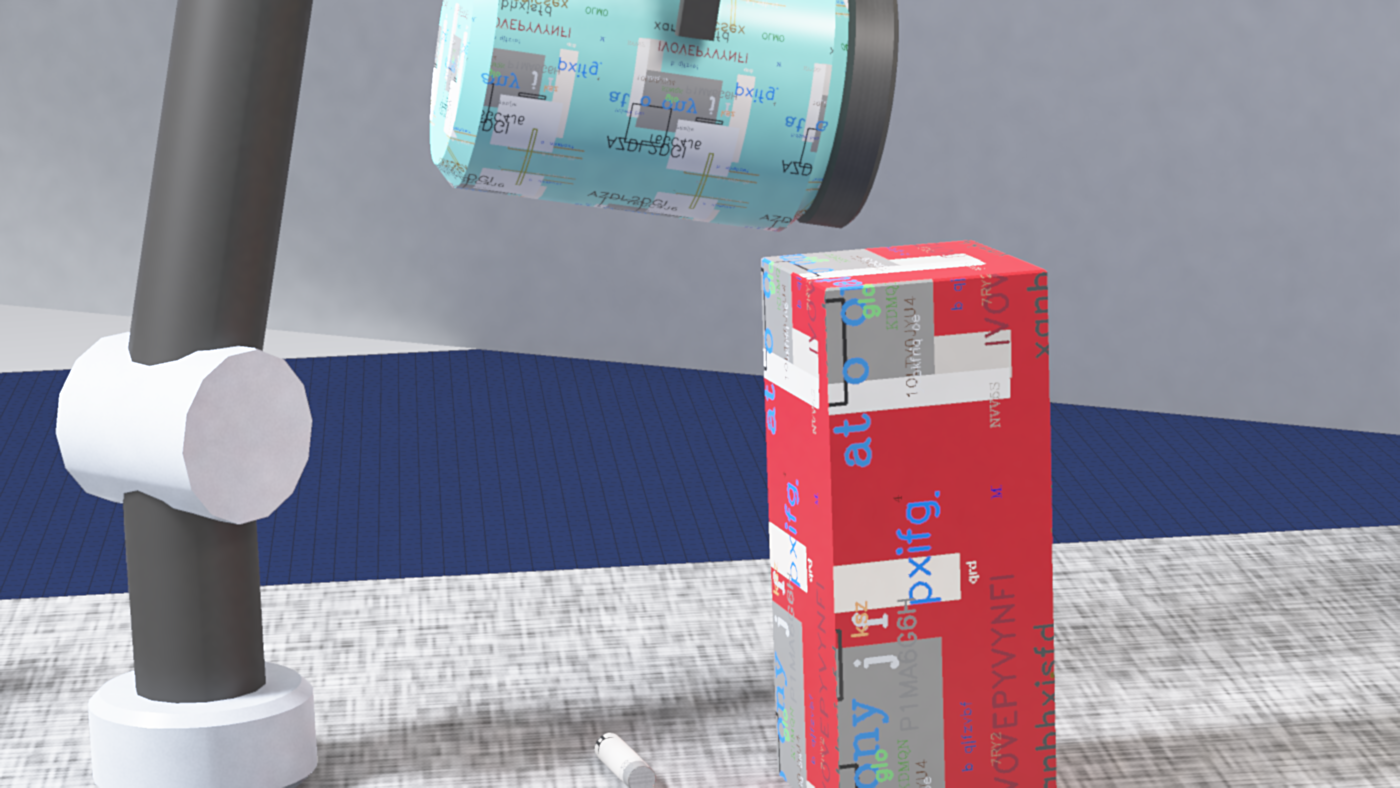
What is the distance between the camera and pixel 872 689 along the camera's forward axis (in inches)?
50.79

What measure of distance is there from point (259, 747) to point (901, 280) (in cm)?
28.5

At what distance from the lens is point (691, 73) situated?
106.0cm

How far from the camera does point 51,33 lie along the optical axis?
6376 mm

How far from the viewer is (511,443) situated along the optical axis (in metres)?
5.28

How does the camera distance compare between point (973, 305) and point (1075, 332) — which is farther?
point (1075, 332)

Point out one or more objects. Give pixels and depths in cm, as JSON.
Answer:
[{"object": "box", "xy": [910, 517], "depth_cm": 128.3}]

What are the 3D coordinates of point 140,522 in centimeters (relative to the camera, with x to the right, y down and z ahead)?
(-19.6, 4.5, 134.6)

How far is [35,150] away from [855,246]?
161.5cm

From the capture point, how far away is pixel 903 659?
1.29 m

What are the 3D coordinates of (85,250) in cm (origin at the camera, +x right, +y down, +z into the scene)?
(-102.8, -24.0, 642.2)

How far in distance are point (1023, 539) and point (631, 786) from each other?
16.7 centimetres

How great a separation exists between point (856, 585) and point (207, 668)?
239 millimetres

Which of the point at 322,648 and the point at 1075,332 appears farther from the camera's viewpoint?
the point at 1075,332

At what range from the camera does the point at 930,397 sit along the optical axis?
4.190 feet

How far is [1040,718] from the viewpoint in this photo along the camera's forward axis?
131.0cm

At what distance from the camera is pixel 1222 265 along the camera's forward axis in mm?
5237

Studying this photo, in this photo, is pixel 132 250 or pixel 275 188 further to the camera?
pixel 132 250
